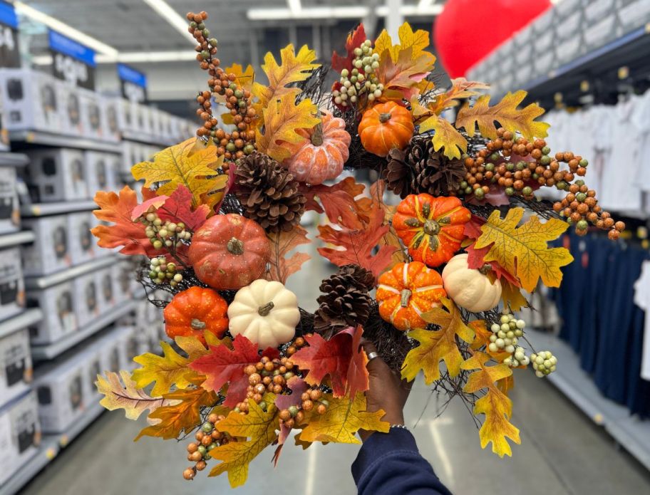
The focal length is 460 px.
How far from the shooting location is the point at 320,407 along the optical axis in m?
0.63

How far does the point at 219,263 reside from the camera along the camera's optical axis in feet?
2.16

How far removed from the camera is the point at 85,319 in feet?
8.59

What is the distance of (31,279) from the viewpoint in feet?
7.33

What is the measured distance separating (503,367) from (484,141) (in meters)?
0.37

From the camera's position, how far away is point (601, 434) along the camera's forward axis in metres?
2.43

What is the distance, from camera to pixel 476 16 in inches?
114

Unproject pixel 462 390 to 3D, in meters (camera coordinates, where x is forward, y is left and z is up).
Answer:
(0.69, -0.20, -0.21)

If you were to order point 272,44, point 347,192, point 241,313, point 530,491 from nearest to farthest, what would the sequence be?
1. point 241,313
2. point 347,192
3. point 530,491
4. point 272,44

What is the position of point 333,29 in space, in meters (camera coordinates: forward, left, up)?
(8.97, -0.16, 4.22)

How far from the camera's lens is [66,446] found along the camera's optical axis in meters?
2.46

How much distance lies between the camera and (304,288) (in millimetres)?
5930

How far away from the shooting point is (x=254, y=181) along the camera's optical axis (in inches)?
26.5

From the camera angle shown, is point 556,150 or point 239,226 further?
point 556,150

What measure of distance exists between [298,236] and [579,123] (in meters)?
2.81

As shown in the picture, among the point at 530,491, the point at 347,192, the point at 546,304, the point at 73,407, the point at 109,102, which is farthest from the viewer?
the point at 546,304

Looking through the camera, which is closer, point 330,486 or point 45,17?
point 330,486

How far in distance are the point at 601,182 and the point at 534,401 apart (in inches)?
53.5

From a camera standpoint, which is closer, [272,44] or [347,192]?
[347,192]

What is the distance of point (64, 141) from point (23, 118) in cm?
27

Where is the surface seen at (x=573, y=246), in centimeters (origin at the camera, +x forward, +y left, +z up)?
(298, -160, 0)

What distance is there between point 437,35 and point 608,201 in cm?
153

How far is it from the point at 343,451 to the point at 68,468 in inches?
53.8
